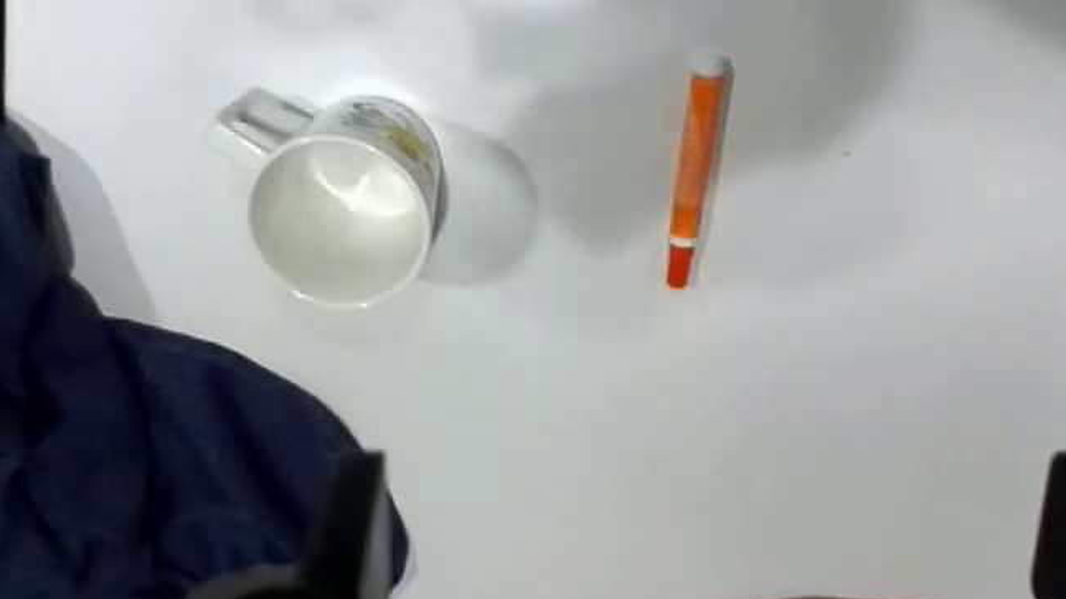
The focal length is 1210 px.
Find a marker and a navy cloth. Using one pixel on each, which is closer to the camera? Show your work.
Marker: at (710, 65), depth ≈ 62.1 cm
Navy cloth: at (5, 461), depth ≈ 69.0 cm
Compare the depths: 62.1 < 69.0
Answer: marker
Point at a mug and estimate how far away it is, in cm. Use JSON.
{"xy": [344, 210], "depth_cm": 67.5}
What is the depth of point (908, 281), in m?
0.674
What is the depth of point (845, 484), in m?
0.747
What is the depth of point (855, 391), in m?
0.713
